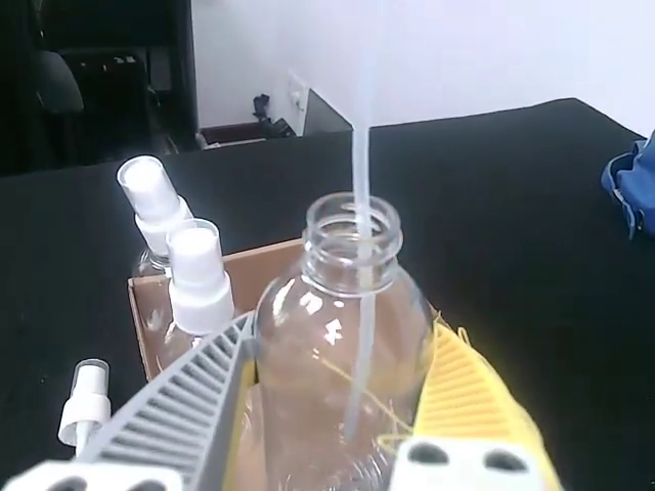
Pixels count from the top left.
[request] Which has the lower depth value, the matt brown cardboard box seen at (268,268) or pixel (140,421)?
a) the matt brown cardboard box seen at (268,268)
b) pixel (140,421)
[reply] b) pixel (140,421)
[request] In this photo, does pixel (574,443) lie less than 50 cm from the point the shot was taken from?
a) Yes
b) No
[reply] a) Yes
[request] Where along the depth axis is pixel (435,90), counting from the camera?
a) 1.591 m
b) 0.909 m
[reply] b) 0.909 m
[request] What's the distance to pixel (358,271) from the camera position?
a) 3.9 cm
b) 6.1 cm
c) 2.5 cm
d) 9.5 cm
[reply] d) 9.5 cm
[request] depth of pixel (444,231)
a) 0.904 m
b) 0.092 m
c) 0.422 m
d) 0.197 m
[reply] c) 0.422 m
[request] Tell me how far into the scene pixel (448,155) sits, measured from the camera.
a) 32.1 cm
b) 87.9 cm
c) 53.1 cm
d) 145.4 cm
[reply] c) 53.1 cm
